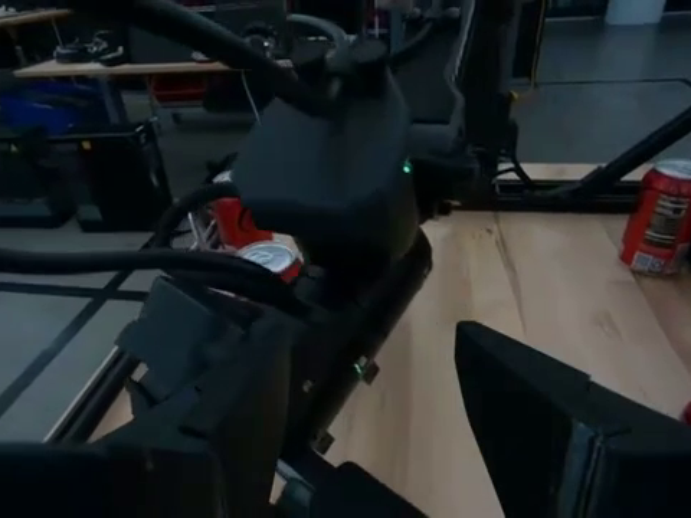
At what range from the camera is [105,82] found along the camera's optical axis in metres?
2.975

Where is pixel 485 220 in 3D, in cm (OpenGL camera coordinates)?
(20.2, 5.5, -68.5)

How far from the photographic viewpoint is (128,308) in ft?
6.446

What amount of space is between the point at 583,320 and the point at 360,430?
27.1 cm

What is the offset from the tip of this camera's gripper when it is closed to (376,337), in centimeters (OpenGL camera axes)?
(0.9, -1.7, -10.9)

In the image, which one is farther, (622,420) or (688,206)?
(688,206)

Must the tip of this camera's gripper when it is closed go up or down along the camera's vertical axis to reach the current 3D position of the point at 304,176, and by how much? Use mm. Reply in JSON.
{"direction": "up", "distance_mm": 49}

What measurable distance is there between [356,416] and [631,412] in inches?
14.23

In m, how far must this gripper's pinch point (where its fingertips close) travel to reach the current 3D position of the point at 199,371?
0.074

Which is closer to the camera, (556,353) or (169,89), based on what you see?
(556,353)

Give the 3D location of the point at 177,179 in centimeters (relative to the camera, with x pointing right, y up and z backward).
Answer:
(-110.4, 52.4, -301.2)

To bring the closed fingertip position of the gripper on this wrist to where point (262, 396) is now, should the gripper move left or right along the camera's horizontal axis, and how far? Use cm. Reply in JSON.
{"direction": "left", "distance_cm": 1.9}

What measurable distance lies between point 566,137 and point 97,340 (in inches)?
122.83

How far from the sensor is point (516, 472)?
0.079 metres

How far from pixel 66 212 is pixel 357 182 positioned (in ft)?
10.040

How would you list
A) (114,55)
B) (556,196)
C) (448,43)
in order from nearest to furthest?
(448,43) < (556,196) < (114,55)

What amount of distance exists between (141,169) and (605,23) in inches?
241.07

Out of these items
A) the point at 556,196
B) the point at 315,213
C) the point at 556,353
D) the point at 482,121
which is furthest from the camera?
the point at 556,196

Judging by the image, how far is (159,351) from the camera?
0.550 feet

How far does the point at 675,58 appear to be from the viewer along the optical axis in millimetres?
4835

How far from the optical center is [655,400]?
408 millimetres

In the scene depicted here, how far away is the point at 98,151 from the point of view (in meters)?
2.364

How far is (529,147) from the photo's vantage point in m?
3.151

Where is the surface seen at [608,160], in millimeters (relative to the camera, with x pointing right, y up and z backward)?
(1604, 603, -2918)

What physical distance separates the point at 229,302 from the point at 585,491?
12.8cm

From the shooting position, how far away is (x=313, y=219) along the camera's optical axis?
162 millimetres
